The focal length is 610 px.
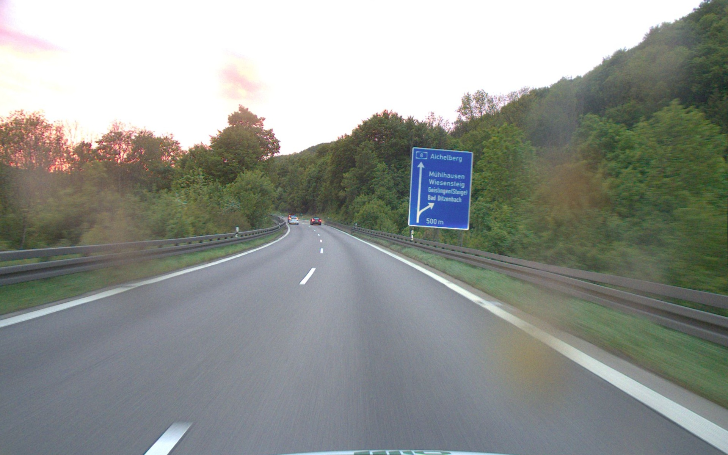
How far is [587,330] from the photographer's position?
350 inches

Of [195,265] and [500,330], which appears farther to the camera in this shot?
[195,265]

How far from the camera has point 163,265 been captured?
1926 cm

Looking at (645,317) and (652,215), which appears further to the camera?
(652,215)

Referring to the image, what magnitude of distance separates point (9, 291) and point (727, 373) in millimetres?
11303

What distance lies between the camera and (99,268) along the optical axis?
47.8 feet

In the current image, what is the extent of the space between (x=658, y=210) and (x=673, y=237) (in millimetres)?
15553

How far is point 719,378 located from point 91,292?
1217cm

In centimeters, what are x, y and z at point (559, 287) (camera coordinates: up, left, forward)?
(-123, -384, 1244)

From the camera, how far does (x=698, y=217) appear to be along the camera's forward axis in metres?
17.5

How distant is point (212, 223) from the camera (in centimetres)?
4372

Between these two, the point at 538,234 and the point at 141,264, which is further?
the point at 538,234

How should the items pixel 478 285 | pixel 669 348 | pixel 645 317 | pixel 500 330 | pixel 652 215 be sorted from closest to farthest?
pixel 669 348 → pixel 645 317 → pixel 500 330 → pixel 478 285 → pixel 652 215

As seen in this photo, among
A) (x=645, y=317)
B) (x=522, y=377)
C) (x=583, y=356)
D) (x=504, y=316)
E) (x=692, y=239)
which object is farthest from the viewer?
(x=692, y=239)

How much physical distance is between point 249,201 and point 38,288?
47347 mm

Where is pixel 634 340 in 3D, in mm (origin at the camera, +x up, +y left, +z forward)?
(-1416, -3365, 7791)

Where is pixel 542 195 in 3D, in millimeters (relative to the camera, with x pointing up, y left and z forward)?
(1399, -8950, 31770)

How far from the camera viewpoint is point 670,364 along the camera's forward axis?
22.1 ft

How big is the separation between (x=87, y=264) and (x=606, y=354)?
11477mm

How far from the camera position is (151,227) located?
36098 millimetres

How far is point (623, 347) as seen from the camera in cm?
785

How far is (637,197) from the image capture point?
117 ft

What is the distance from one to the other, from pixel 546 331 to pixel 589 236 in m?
22.5
